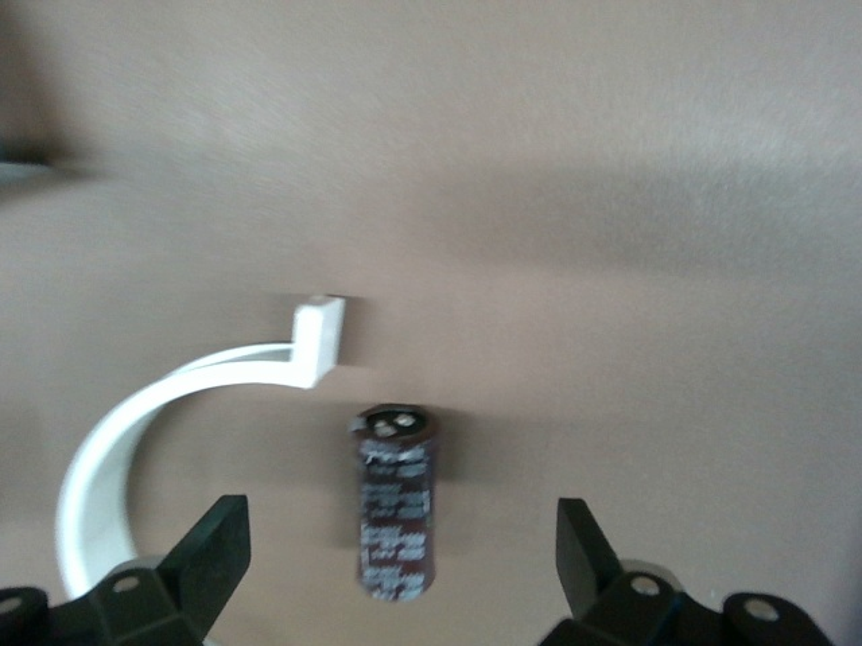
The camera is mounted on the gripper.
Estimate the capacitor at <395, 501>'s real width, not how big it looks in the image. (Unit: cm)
approx. 2.4 cm
